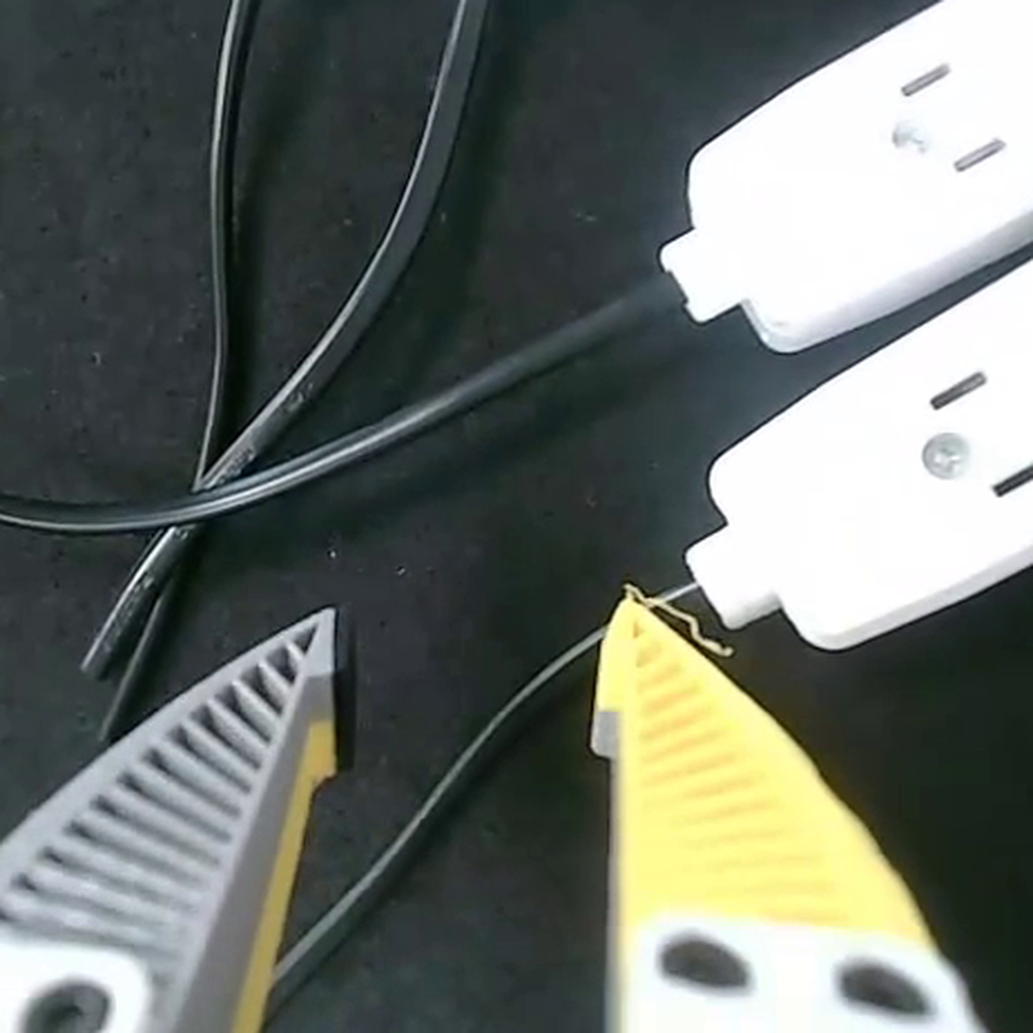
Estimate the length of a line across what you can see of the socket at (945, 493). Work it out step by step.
Real size: about 3.0 cm
Opposite edges: (866, 360), (997, 581)
Apparent size = sqrt((997 - 866)^2 + (581 - 360)^2) = 257 px
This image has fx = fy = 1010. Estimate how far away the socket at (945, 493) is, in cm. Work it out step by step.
Depth = focal length * real size / apparent size = 1010 * 3.0 / 257 = 11.8 cm
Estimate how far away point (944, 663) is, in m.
0.134
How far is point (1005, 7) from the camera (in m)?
0.127
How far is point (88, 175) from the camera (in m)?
0.182
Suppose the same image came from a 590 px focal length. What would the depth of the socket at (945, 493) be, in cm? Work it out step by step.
Depth = focal length * real size / apparent size = 590 * 3.0 / 257 = 6.9 cm
